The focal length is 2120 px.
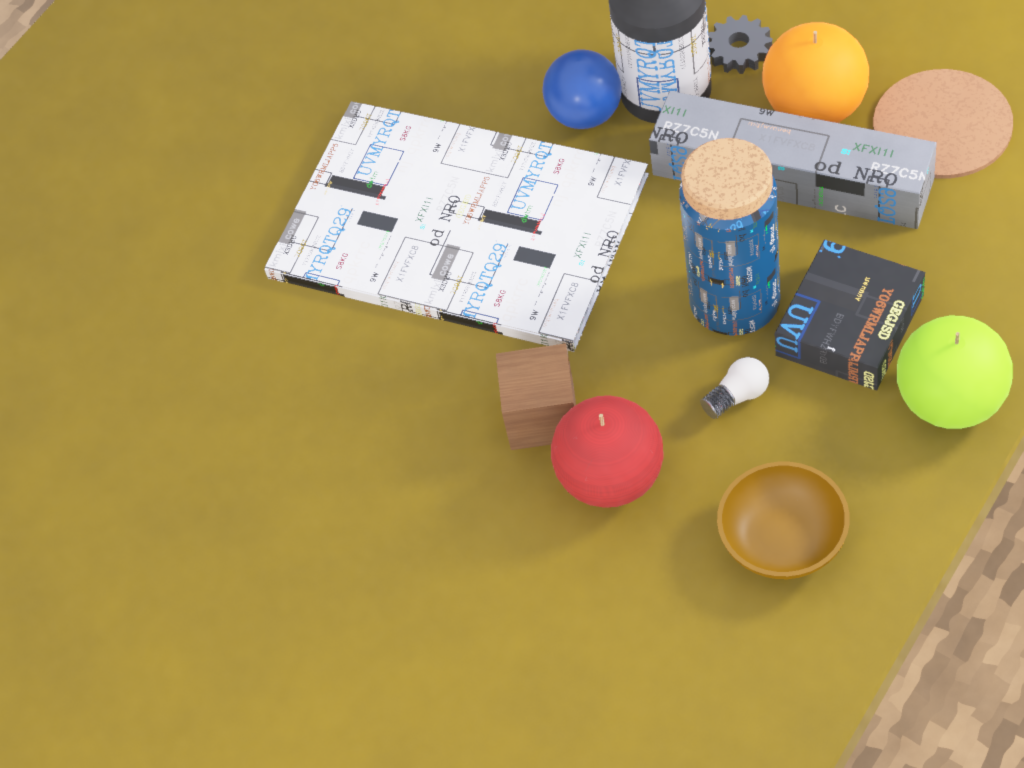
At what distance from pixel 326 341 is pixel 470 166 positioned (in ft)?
0.556

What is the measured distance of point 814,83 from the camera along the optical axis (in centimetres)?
146.5

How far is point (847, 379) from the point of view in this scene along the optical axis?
4.580 feet

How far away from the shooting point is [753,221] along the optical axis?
1324 mm

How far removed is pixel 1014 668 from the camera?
2.284 metres

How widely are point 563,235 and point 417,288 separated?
0.108 metres

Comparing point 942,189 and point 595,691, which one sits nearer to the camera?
point 595,691

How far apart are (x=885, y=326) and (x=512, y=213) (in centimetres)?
28.0

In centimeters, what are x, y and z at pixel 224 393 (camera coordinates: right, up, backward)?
(-19.7, -0.7, -145.5)

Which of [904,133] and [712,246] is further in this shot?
[904,133]

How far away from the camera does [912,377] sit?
133.3 centimetres

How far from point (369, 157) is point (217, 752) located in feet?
1.514

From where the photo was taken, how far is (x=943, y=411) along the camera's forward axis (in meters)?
1.329

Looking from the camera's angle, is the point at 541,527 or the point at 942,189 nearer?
the point at 541,527

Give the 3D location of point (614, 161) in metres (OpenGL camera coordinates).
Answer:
(0.073, 0.158, -1.509)

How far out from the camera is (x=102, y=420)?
145.6cm

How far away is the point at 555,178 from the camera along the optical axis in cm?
150.7

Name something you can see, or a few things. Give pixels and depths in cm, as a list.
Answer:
- bowl (783, 520): 134.2 cm
